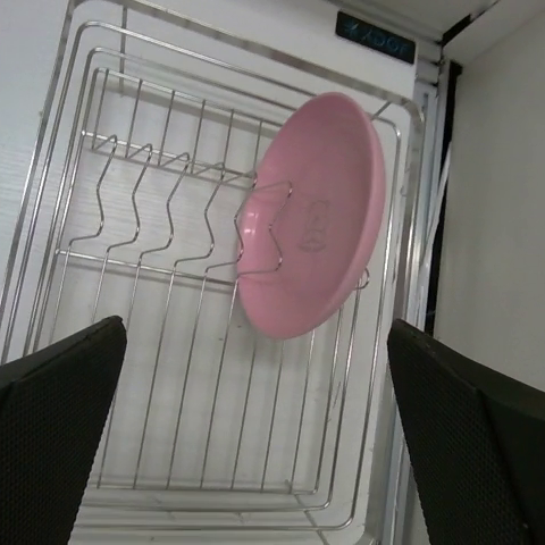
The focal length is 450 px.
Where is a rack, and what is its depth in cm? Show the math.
Location: (240, 430)
Opposite edges: (11, 253), (390, 307)
Size in the image = sqrt((390 - 11)**2 + (307 - 253)**2) = 383 px
True size ~ 39.2 cm
Distance = focal length * true size / size in the image = 450 * 39.2 / 383 = 46.1 cm
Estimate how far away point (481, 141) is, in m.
0.560
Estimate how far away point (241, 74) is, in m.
0.463
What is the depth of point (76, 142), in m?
0.409
